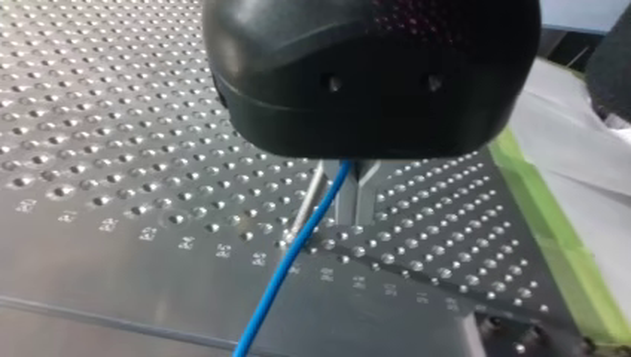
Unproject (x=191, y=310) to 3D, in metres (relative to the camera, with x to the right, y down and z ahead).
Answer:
(-0.062, 0.056, 0.215)

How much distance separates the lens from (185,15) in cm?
45.7

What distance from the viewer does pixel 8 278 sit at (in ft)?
0.649

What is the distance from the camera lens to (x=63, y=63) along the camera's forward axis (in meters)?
0.333

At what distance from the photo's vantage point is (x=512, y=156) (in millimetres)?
462

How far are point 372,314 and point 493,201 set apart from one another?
0.187 meters

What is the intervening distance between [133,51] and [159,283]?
23.4 centimetres

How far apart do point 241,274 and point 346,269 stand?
0.063m

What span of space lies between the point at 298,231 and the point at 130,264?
0.093 metres

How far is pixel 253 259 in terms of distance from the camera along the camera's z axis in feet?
0.823

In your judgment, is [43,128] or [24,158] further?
[43,128]

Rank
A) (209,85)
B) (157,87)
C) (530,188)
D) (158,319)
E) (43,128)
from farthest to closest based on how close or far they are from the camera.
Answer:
1. (530,188)
2. (209,85)
3. (157,87)
4. (43,128)
5. (158,319)

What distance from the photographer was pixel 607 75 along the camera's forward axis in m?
0.756

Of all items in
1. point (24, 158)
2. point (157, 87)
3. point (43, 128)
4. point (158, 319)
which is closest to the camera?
point (158, 319)

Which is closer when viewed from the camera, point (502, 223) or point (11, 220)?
point (11, 220)

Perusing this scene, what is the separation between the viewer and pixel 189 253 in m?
0.240

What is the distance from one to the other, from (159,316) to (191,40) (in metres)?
0.294

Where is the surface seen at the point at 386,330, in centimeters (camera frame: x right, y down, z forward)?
(3.5, 7.5, 24.4)

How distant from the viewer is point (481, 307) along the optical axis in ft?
0.924

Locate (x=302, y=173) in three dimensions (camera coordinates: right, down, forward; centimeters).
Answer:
(-1.3, -1.4, 32.5)

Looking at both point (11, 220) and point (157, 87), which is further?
point (157, 87)

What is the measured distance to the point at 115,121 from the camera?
0.300 meters

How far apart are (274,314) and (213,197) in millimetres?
87
